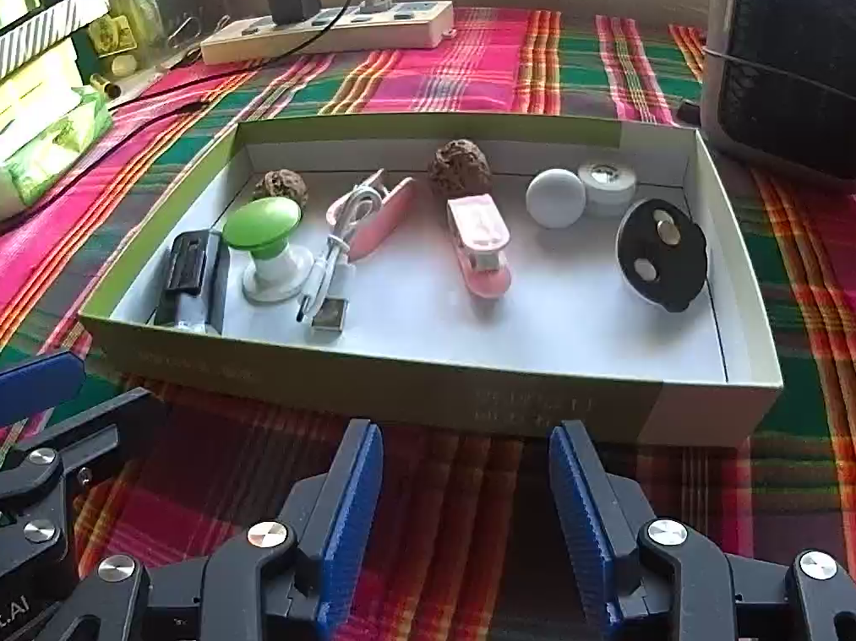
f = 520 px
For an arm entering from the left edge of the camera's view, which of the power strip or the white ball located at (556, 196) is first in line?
The power strip.
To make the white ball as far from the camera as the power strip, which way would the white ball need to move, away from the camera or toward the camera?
Away from the camera.
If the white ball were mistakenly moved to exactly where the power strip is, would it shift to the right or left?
Left.
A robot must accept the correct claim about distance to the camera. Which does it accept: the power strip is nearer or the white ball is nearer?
The white ball is nearer.
